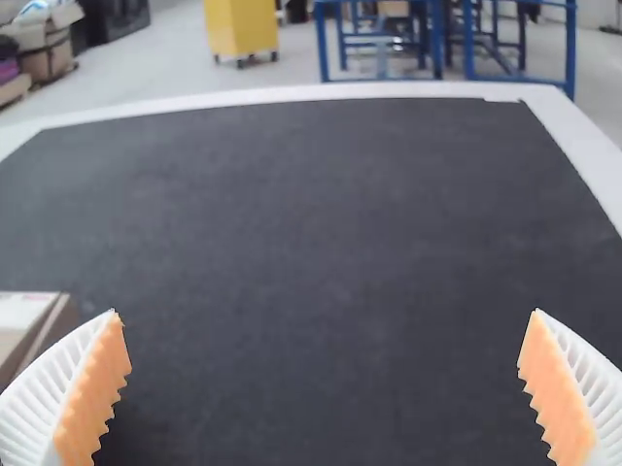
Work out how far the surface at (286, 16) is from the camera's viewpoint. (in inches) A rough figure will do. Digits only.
247
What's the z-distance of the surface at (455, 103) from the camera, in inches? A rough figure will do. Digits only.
35
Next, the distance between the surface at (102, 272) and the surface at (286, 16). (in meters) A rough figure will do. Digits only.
6.48
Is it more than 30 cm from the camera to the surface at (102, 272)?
yep
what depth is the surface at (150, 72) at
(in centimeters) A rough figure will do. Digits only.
473
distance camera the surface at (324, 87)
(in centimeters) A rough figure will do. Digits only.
104
